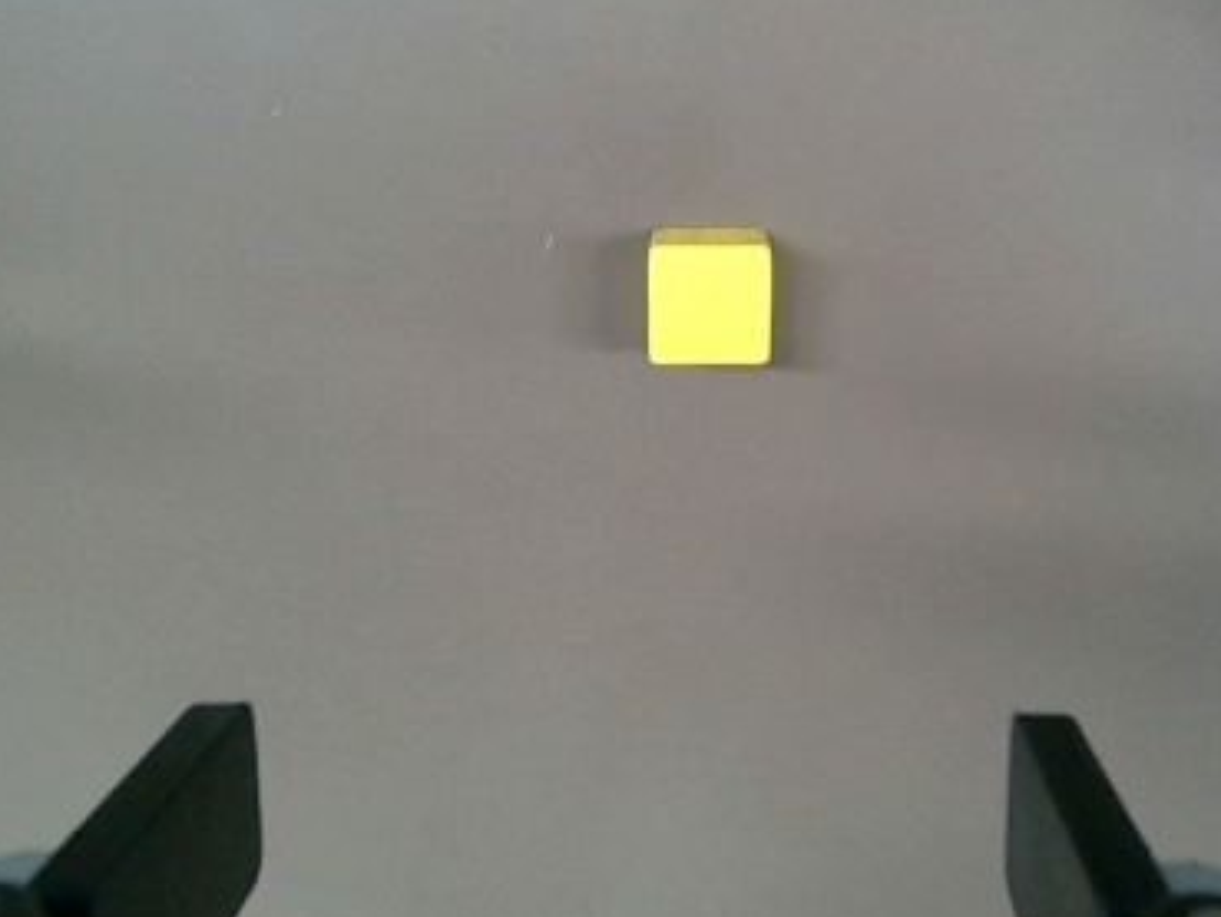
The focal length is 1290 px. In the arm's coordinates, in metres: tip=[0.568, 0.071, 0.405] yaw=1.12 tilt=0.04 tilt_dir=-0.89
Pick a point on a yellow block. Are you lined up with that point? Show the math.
Yellow block: pixel (709, 276)
Spot straight below the gripper: (709, 293)
Gap right in the image ≈ 0.000 m
Gap up in the image ≈ 0.007 m
Image right, in the arm's axes = (cos(yaw), sin(yaw)) = (cos(1.12), sin(1.12)) = (0.436, 0.900)
Image up, in the arm's axes = (-sin(yaw), cos(yaw)) = (-0.900, 0.436)
Move = gap right * image right + gap up * image up = 0.000 * (0.436, 0.900) + 0.007 * (-0.900, 0.436) = (-0.006, 0.003) m
New position = tip + move = (0.568, 0.071) + (-0.006, 0.003) = (0.562, 0.074) m
Distance to move = sqrt((-0.006)^2 + 0.003^2) = 0.007 m
Lined up (within 0.02 m)? 0.007 < 0.02, so yes
